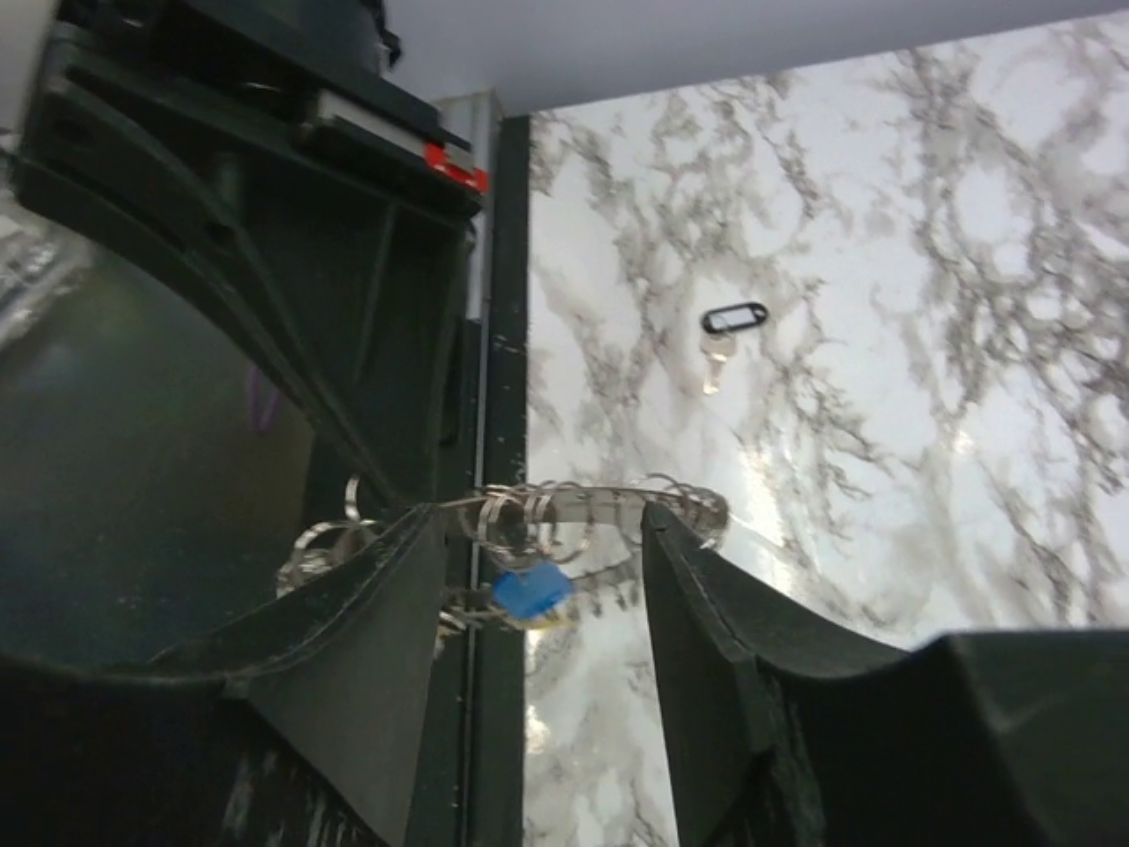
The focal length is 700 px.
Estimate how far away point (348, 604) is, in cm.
9.1
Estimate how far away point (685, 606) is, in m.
0.09
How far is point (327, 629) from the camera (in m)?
0.08
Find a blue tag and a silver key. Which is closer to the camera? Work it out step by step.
Blue tag: at (526, 595), depth ≈ 22.1 cm
Silver key: at (718, 348), depth ≈ 49.7 cm
Depths: 22.1 < 49.7
Closer to the camera: blue tag
